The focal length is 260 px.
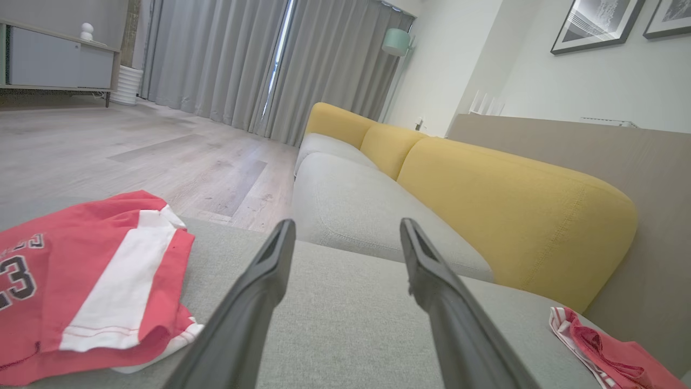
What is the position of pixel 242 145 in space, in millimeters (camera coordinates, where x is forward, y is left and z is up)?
(2606, 1030, 610)

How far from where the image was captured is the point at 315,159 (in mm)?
1401

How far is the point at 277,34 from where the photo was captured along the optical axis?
3171 mm

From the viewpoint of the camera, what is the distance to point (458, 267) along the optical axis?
0.708 metres

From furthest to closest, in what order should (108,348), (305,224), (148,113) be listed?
(148,113)
(305,224)
(108,348)

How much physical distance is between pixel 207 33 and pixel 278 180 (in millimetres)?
2444

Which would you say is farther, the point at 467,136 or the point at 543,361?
the point at 467,136

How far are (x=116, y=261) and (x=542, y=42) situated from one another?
91.02 inches

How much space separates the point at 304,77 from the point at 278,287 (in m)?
3.740

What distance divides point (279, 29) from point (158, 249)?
3708 millimetres

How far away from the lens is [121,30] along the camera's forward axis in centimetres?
246.4

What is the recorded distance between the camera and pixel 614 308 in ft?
2.470

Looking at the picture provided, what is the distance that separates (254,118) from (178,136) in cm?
145.3

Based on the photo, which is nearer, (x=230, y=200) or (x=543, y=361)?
(x=543, y=361)

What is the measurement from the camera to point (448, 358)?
63 millimetres

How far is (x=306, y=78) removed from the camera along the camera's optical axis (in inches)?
133.21

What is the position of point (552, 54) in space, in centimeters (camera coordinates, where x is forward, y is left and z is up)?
(154.2, -125.1, 92.6)

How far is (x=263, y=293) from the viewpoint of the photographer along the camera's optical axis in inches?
2.94

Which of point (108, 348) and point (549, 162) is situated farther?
point (549, 162)

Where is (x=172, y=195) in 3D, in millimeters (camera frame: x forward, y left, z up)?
(1215, 813, 55)

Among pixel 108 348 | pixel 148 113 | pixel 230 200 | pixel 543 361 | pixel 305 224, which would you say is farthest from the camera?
pixel 148 113

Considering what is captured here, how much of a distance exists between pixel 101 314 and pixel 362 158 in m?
1.928

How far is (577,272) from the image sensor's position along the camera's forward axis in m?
0.726
